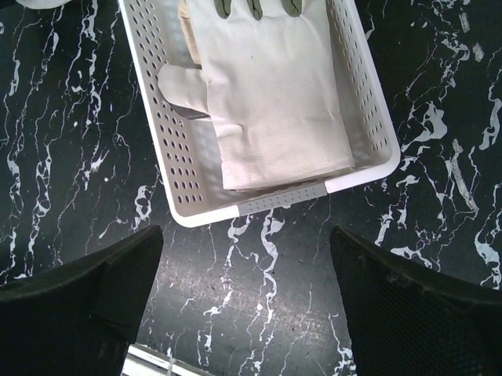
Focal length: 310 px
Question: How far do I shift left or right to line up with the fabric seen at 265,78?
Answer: Around 16 millimetres right.

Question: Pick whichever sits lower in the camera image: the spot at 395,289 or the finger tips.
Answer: The spot at 395,289 is lower in the camera image.

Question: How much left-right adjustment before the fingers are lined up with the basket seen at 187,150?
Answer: My estimate is 71 millimetres left.

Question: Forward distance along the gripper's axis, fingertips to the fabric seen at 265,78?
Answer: Approx. 202 millimetres.

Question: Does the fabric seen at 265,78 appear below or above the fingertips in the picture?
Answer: In the picture, the fabric seen at 265,78 is above the fingertips.

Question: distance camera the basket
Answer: Its depth is about 350 millimetres.

